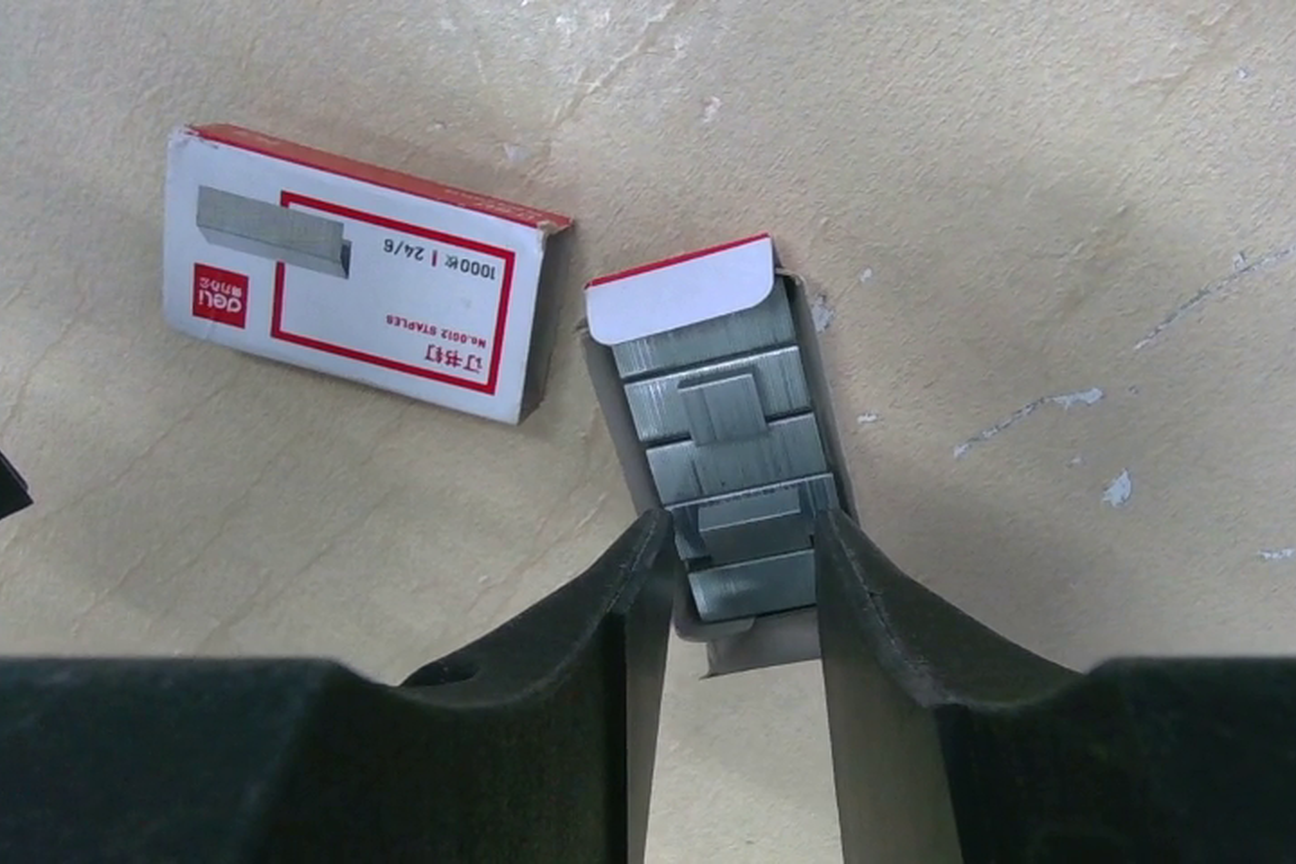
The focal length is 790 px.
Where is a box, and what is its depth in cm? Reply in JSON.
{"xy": [351, 270], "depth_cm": 13.9}
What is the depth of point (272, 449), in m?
0.169
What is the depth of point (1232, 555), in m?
0.162
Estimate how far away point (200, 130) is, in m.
0.135
